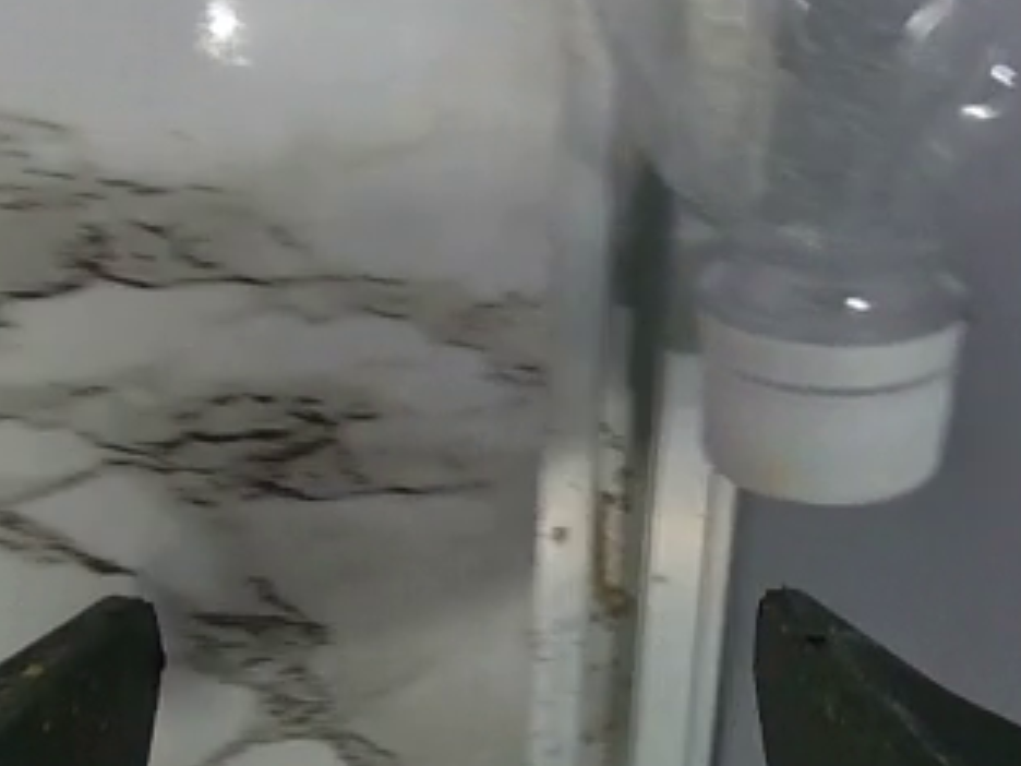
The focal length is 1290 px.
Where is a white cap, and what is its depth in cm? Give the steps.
Location: (809, 423)
Edges: (705, 406), (947, 416)
Size in the image = √((947 − 705)² + (416 − 406)²) = 242 px
True size ≈ 2.9 cm
Distance = focal length × true size / size in the image = 1290 × 2.9 / 242 = 15.5 cm
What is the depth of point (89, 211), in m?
0.136
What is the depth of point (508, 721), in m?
0.175
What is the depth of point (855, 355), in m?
0.145
